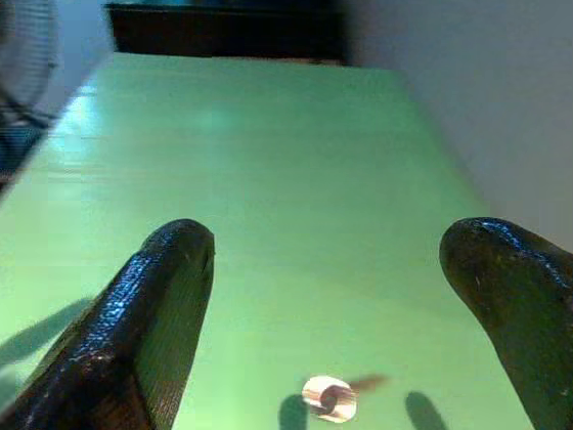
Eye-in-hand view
**What is the depth value of the keys seen at 328,396?**
242 millimeters

**Measure the width of the keys seen at 328,396 from the image.**
30 millimeters

